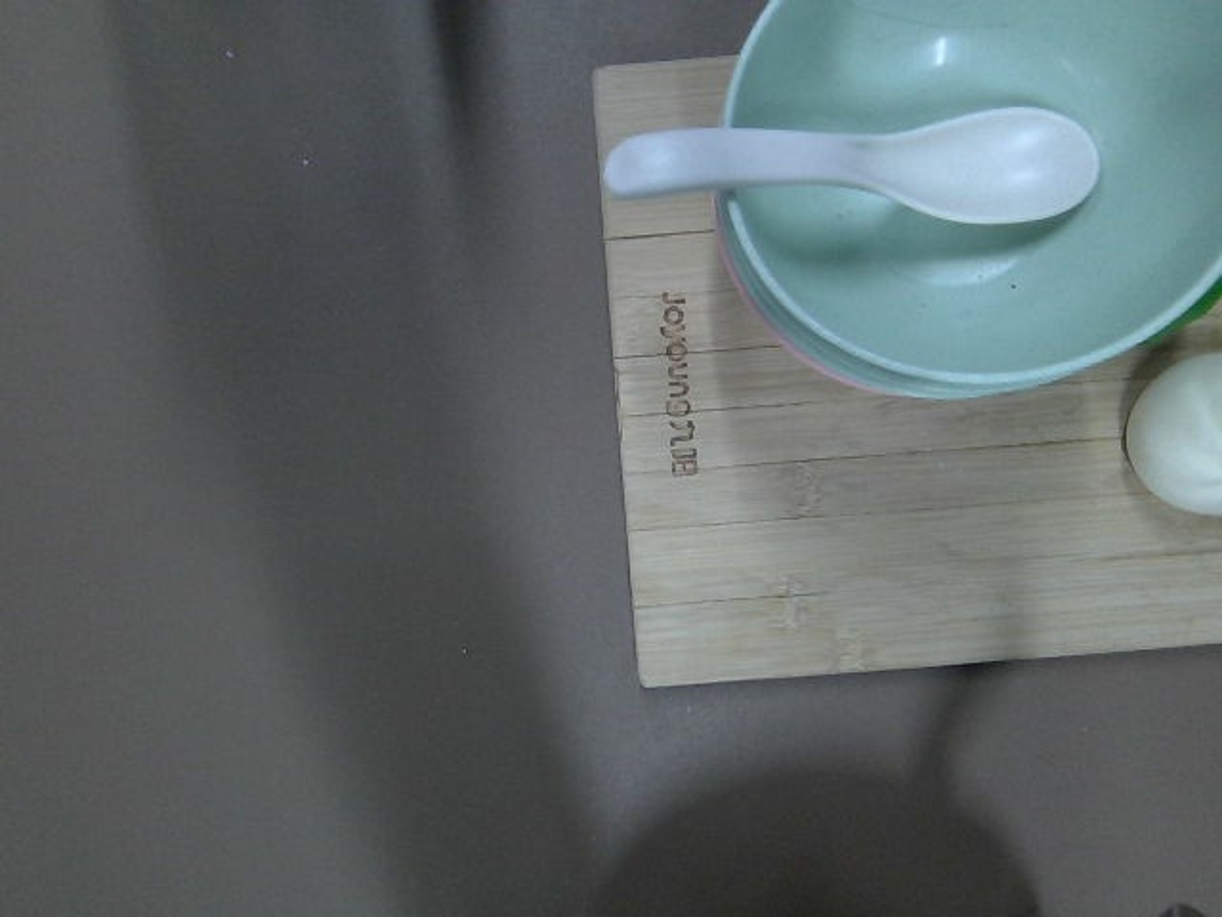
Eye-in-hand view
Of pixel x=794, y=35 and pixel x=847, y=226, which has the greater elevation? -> pixel x=794, y=35
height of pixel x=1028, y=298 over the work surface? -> 8.5 centimetres
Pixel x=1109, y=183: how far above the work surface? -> 8.4 centimetres
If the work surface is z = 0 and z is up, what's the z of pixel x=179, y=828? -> 0.0 centimetres
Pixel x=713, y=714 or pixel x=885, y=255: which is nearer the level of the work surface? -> pixel x=713, y=714
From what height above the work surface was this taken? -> 35.5 centimetres
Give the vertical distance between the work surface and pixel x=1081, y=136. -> 8.2 centimetres
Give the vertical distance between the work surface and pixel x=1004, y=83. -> 7.3 centimetres
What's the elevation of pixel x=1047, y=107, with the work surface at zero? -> 7.6 centimetres
